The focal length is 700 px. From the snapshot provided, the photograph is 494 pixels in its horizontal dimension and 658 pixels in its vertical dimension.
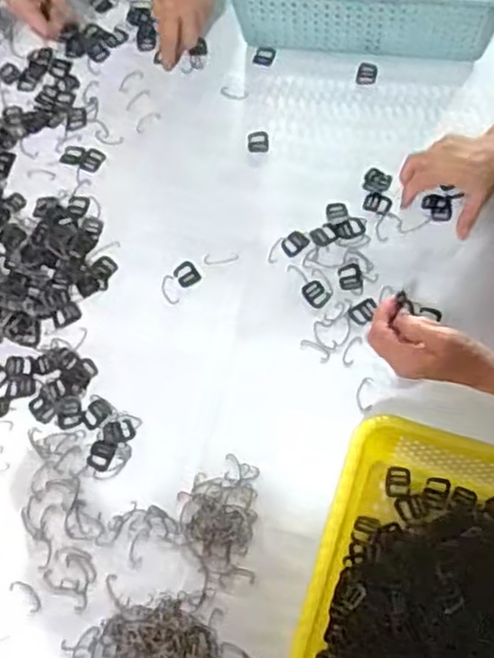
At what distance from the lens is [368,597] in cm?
66.1

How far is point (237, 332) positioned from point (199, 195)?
0.200 m

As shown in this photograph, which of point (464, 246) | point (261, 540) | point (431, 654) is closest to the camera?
point (431, 654)

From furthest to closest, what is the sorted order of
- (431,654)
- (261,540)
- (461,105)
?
(461,105) → (261,540) → (431,654)

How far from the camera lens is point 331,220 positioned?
87.9 cm

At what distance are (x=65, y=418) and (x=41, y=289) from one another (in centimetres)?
16.8

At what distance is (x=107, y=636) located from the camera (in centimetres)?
68.1

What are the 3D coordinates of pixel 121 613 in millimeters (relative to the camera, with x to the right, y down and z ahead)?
(-127, 287, 689)

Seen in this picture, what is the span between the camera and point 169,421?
0.776 metres

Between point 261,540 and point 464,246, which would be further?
point 464,246

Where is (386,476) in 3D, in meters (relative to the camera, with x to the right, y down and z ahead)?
(0.148, 0.157, 0.724)

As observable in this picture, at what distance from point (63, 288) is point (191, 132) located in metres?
0.275

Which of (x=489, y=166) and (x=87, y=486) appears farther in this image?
(x=489, y=166)

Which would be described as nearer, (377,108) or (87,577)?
(87,577)

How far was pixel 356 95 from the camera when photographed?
964 mm

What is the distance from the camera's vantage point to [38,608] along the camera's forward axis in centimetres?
70.1

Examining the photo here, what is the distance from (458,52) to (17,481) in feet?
2.550

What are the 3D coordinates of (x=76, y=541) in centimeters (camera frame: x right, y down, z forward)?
(-17.9, 22.5, 72.9)

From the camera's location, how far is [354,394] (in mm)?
768

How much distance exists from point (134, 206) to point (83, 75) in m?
0.241

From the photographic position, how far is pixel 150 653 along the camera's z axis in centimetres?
64.7

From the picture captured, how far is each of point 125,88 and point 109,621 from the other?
0.700m

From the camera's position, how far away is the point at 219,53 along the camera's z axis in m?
1.020
